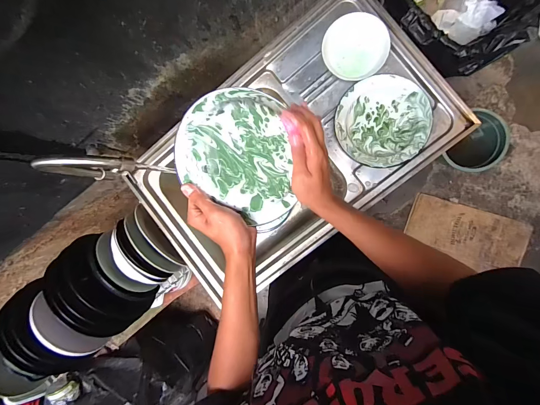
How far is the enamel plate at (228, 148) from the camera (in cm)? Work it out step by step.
Opposite edges: (250, 88), (251, 225)
Physical span ≈ 20.5 cm
Span in pixels = √((251 − 250)² + (225 − 88)²) = 137 px
Focal length ≈ 290 px
Distance = focal length × physical span / span in pixels = 290 × 20.5 / 137 = 43.4 cm
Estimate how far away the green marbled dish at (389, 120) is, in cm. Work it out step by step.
Opposite edges: (334, 120), (433, 120)
Physical span ≈ 23.5 cm
Span in pixels = 433 − 334 = 99 px
Distance = focal length × physical span / span in pixels = 290 × 23.5 / 99 = 68.8 cm
